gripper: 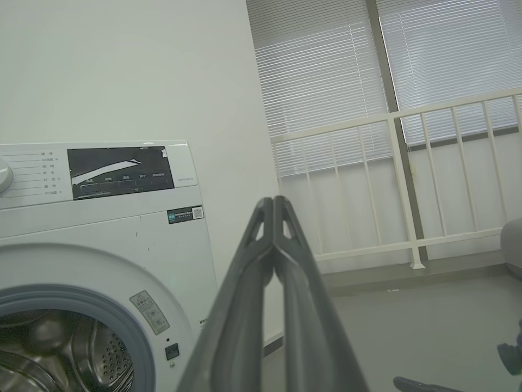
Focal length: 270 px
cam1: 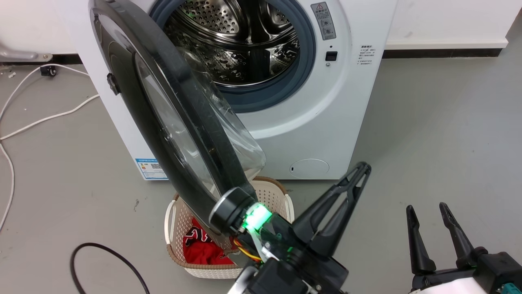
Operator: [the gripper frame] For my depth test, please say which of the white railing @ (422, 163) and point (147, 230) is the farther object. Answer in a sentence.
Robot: For the white railing @ (422, 163) versus point (147, 230), the deeper object is the white railing @ (422, 163).
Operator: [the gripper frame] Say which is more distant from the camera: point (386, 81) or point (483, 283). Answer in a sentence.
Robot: Of point (386, 81) and point (483, 283), the one sitting further away is point (386, 81).
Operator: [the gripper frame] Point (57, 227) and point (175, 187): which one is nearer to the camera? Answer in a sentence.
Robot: The nearer to the camera, of point (57, 227) and point (175, 187), is point (57, 227).
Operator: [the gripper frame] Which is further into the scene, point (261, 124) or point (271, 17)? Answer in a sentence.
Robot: Between point (261, 124) and point (271, 17), the more distant from the lens is point (271, 17).
